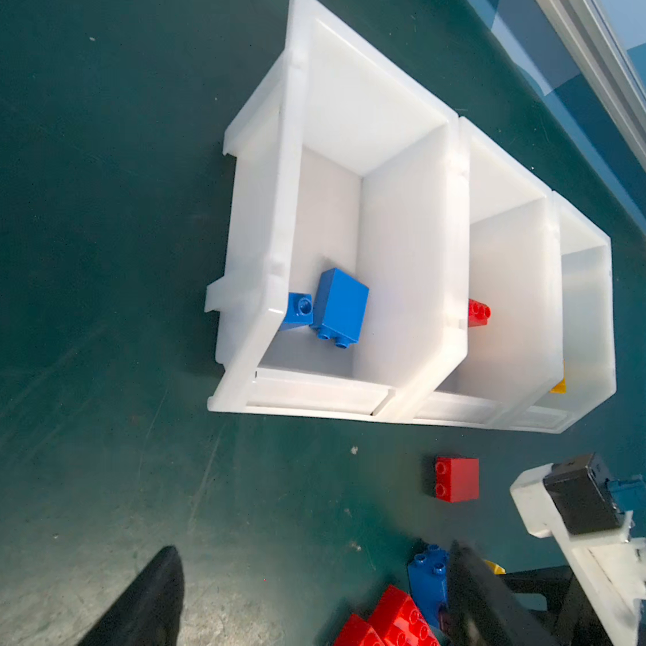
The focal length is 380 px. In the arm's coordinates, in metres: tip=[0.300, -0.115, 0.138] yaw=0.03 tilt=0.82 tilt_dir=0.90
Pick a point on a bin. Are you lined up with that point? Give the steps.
Bin: pixel (288, 137)
Spot straight below the gripper: (168, 462)
Gap right in the picture ≈ 0.022 m
Gap up in the picture ≈ 0.133 m
Picture right, in the arm's axes = (cos(yaw), sin(yaw)) = (cos(0.03), sin(0.03)) = (1.000, 0.030)
Picture up, in the arm's axes = (-sin(yaw), cos(yaw)) = (-0.030, 1.000)
Move = gap right × picture right + gap up × picture up = 0.022 × (1.000, 0.030) + 0.133 × (-0.030, 1.000) = (0.018, 0.134) m
Target = tip + move = (0.300, -0.115) + (0.018, 0.134) = (0.318, 0.019) m
Distance to move = √(0.018² + 0.134²) = 0.135 m
Lined up (within 0.02 m)? 0.135 ≥ 0.02, so no
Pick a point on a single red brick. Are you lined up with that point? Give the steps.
Single red brick: pixel (457, 479)
Spot straight below the gripper: (168, 462)
Gap right in the picture ≈ 0.220 m
Gap up in the picture ≈ -0.036 m
Picture right, in the arm's axes = (cos(yaw), sin(yaw)) = (cos(0.03), sin(0.03)) = (1.000, 0.030)
Picture up, in the arm's axes = (-sin(yaw), cos(yaw)) = (-0.030, 1.000)
Move = gap right × picture right + gap up × picture up = 0.220 × (1.000, 0.030) + (-0.036) × (-0.030, 1.000) = (0.221, -0.029) m
Target = tip + move = (0.300, -0.115) + (0.221, -0.029) = (0.521, -0.144) m
Distance to move = √(0.221² + (-0.029)²) = 0.223 m
Lined up (within 0.02 m)? 0.223 ≥ 0.02, so no
